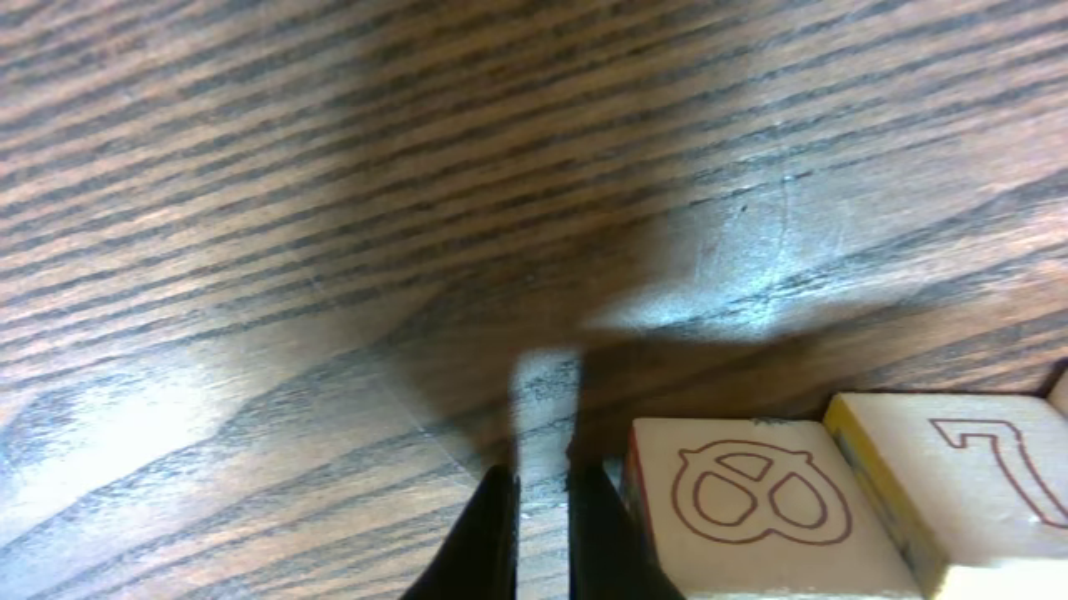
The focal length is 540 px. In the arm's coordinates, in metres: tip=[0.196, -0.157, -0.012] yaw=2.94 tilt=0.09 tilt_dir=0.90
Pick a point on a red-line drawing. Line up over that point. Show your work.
Red-line drawing: at (755, 465)
Going straight down, the gripper lands at: (530, 484)
Gap right in the picture ≈ 0.032 m
Gap up in the picture ≈ 0.017 m
Picture right, in the arm's axes = (cos(yaw), sin(yaw)) = (cos(2.94), sin(2.94)) = (-0.980, 0.200)
Picture up, in the arm's axes = (-sin(yaw), cos(yaw)) = (-0.200, -0.980)
Move = gap right * picture right + gap up * picture up = 0.032 * (-0.980, 0.200) + 0.017 * (-0.200, -0.980) = (-0.035, -0.010) m
Goal = tip + move = (0.196, -0.157) + (-0.035, -0.010) = (0.161, -0.167) m
Length of the move = sqrt((-0.035)^2 + (-0.010)^2) = 0.036 m
Lined up already (within 0.02 m)? 0.036 >= 0.02, so no
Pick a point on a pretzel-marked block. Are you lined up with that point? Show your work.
Pretzel-marked block: at (746, 502)
Going straight down, the gripper lands at: (530, 484)
Gap right in the picture ≈ 0.030 m
Gap up in the picture ≈ 0.016 m (measured parallel to the ground, though from here the point appears below the landing spot)
Picture right, in the arm's axes = (cos(yaw), sin(yaw)) = (cos(2.94), sin(2.94)) = (-0.980, 0.200)
Picture up, in the arm's axes = (-sin(yaw), cos(yaw)) = (-0.200, -0.980)
Move = gap right * picture right + gap up * picture up = 0.030 * (-0.980, 0.200) + 0.016 * (-0.200, -0.980) = (-0.033, -0.010) m
Goal = tip + move = (0.196, -0.157) + (-0.033, -0.010) = (0.163, -0.167) m
Length of the move = sqrt((-0.033)^2 + (-0.010)^2) = 0.034 m
Lined up (within 0.02 m)? 0.034 >= 0.02, so no
